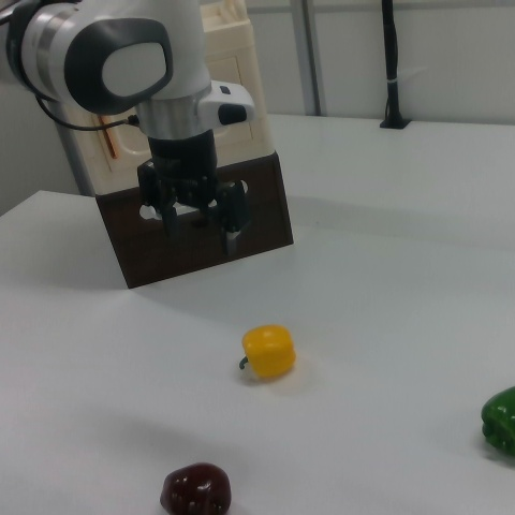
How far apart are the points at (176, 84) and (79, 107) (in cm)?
10.7
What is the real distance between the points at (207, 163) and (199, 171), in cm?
1.4
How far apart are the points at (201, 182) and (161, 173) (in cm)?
4.7
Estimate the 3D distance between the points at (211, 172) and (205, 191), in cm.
2.5
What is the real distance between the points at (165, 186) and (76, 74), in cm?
23.3
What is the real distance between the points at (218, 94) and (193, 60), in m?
0.051
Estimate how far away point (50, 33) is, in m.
0.604
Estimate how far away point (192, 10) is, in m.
0.664
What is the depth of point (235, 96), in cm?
73.7
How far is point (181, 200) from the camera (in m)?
0.811
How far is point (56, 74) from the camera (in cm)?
60.4
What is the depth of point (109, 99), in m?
0.615
